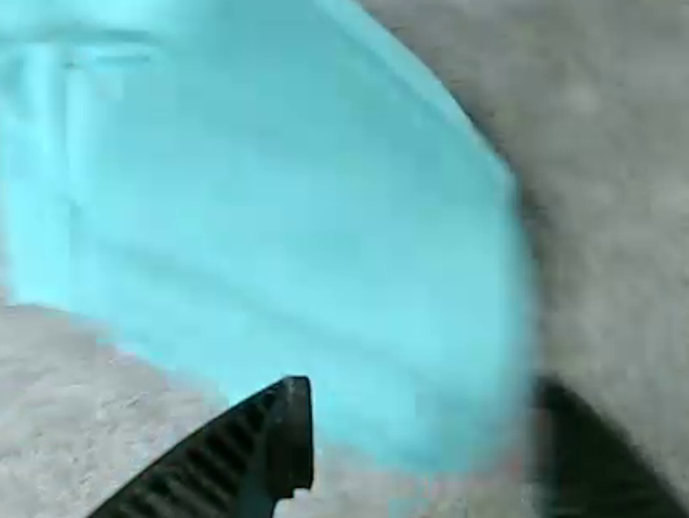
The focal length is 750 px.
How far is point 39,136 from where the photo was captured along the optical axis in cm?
23.0

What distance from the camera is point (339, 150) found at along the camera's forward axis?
0.224 metres

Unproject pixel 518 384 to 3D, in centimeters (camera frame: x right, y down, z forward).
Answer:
(5.8, 4.2, 24.9)

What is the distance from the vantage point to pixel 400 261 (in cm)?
23.7

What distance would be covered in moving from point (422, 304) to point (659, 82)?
0.323ft

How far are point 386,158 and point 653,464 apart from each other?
0.139 m

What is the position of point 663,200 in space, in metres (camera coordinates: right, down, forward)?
(0.100, -0.018, 0.239)

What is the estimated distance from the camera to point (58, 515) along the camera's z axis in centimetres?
25.6

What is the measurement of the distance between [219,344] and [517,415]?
3.99 inches

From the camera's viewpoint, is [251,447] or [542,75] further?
[542,75]

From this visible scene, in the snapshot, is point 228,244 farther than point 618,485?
Yes

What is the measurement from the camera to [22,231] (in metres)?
0.236

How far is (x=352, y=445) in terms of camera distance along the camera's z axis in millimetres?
253

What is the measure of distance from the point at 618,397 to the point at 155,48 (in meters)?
0.183

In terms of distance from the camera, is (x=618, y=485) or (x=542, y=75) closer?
(x=618, y=485)

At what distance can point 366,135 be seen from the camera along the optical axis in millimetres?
225

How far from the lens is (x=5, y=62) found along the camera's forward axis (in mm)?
226

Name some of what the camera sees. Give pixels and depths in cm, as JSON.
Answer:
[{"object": "teal shirt", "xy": [248, 219], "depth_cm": 22.8}]
